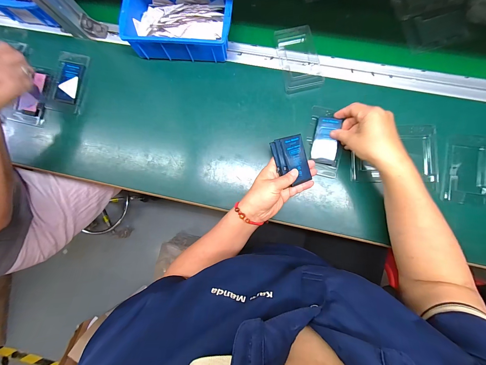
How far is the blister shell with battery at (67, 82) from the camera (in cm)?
48.1
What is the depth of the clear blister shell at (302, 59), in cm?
44.2
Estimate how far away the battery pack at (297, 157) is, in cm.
39.8
